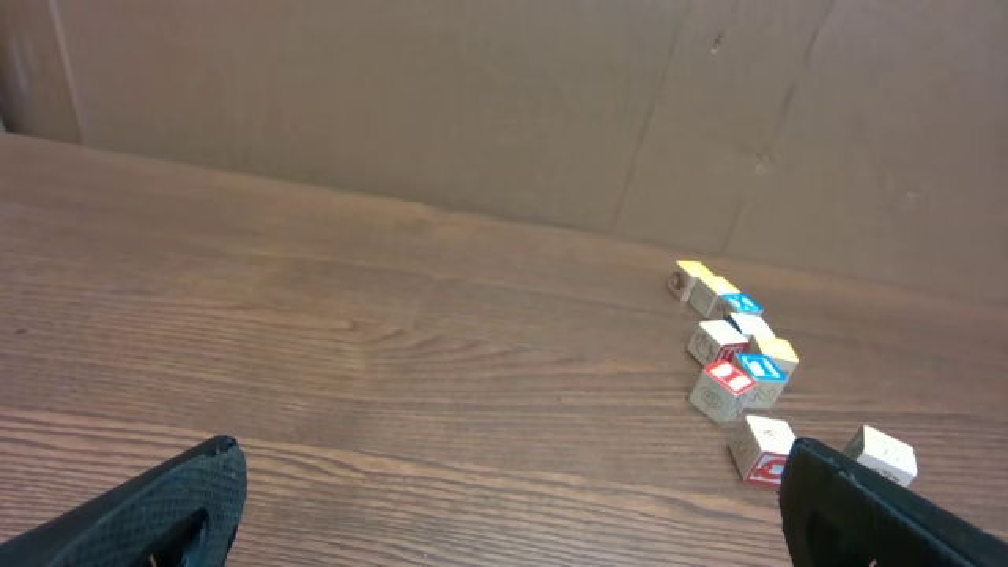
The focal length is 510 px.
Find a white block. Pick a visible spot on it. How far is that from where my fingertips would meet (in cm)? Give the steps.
Where the fingertips would meet: at (500, 466), depth ≈ 9.5 cm
White block: at (761, 441), depth ≈ 31.7 cm
Ahead = object depth - fingertip depth = 31.7 - 9.5 = 22.2 cm
Right of the fingertips ≈ 16.0 cm
Down from the fingertips ≈ 6.4 cm
Distance = sqrt(ahead^2 + right^2 + down^2) = sqrt(22.2^2 + 16.0^2 + 6.4^2) = 28.1 cm
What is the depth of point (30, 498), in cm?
23.4
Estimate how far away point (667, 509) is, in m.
0.30
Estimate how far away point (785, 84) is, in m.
0.54
